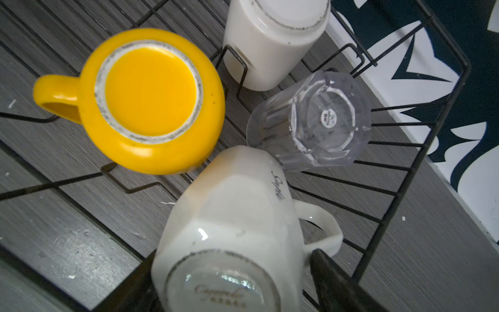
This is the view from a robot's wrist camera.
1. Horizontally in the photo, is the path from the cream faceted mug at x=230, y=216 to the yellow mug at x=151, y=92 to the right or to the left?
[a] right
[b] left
b
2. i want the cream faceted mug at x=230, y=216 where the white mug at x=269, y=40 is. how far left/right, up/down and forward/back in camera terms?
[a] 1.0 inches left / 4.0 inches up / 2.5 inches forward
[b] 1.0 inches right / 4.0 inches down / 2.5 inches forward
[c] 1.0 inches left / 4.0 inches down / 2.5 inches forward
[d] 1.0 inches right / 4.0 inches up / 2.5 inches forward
d
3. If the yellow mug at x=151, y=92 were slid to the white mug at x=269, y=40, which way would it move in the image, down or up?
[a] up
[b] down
a
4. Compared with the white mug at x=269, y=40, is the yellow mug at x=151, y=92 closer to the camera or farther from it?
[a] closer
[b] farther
a
